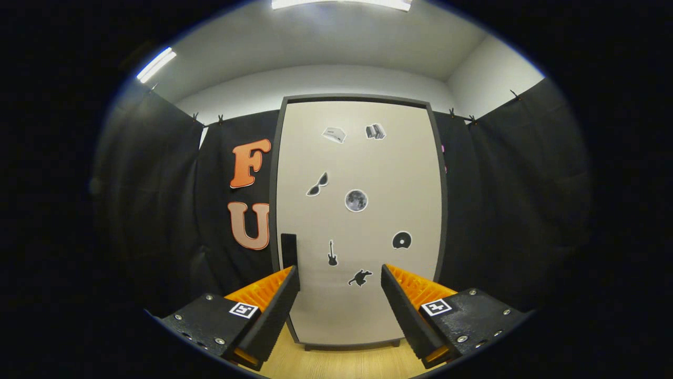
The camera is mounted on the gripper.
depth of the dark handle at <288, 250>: 11in.
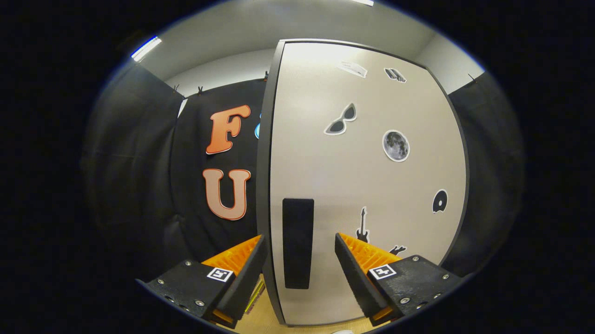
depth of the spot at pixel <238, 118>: 28in.
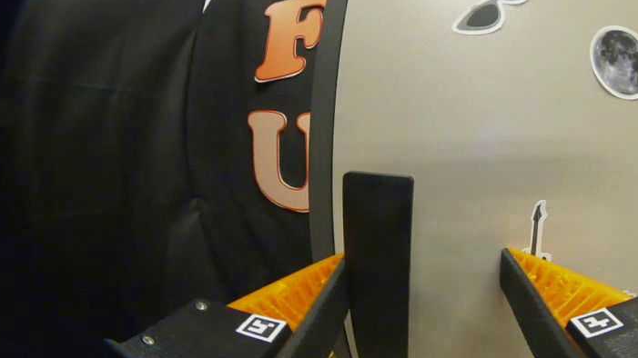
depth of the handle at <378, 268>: 5in.
